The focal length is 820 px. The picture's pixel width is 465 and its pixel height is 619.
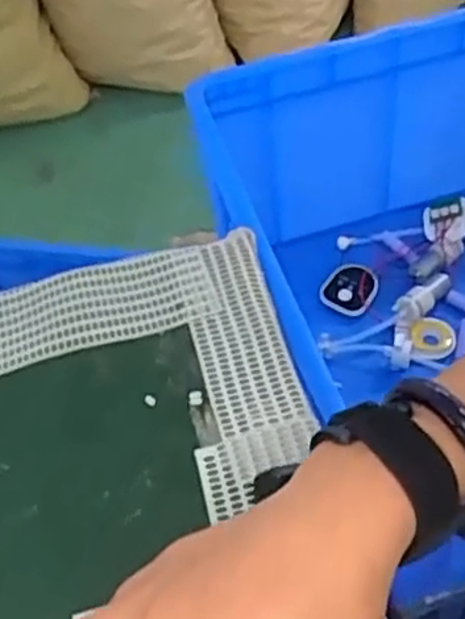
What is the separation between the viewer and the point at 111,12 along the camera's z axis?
1567 millimetres

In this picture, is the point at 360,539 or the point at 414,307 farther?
the point at 414,307

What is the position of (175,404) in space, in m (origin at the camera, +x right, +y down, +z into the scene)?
(-0.030, 0.050, 0.441)

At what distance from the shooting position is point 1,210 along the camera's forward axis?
5.796 ft

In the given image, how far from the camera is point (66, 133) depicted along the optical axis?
171.9 centimetres

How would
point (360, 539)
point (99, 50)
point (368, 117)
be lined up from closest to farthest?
point (360, 539) < point (368, 117) < point (99, 50)

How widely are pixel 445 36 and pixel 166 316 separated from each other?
1.342 ft

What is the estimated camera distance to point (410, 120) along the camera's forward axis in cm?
78.9

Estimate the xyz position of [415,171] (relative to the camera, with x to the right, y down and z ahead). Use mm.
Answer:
(192, -145, 846)

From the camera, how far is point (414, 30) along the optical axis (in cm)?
69.3

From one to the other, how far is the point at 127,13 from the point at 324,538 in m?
1.454

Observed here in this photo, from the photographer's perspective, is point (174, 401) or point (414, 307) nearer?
point (174, 401)

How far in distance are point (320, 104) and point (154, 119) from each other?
1.005 m

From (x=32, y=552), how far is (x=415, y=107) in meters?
0.559

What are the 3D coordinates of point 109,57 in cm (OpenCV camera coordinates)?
(-24.9, -51.6, 165.8)

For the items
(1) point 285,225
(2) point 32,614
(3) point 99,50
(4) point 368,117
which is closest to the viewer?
(2) point 32,614

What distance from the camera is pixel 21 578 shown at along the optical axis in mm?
389

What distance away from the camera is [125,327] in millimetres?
474

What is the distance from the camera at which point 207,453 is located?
42.1 centimetres

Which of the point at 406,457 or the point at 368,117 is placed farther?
the point at 368,117

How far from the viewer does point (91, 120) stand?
1726 millimetres

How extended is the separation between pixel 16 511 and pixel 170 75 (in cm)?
138.4

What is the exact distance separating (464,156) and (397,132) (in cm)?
9.6
